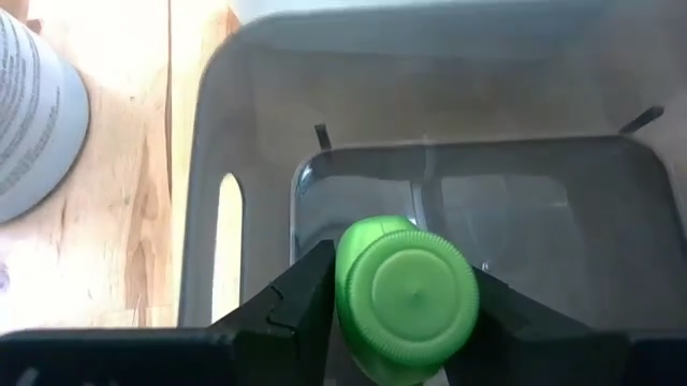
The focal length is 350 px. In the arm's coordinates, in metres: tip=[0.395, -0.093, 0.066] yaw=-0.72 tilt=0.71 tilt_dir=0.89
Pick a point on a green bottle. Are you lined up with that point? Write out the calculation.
Green bottle: at (407, 295)
Going straight down, the gripper lands at: (378, 257)
Error right in the image ≈ 0.003 m
Error up in the image ≈ -0.014 m
Image right, in the arm's axes = (cos(yaw), sin(yaw)) = (cos(-0.72), sin(-0.72)) = (0.752, -0.659)
Image up, in the arm's axes = (-sin(yaw), cos(yaw)) = (0.659, 0.752)
Move = error right × image right + error up × image up = 0.003 × (0.752, -0.659) + (-0.014) × (0.659, 0.752) = (-0.007, -0.013) m
New position = tip + move = (0.395, -0.093) + (-0.007, -0.013) = (0.388, -0.106) m
Distance to move = √((-0.007)² + (-0.013)²) = 0.015 m
Lined up (within 0.02 m)? 0.015 < 0.02, so yes
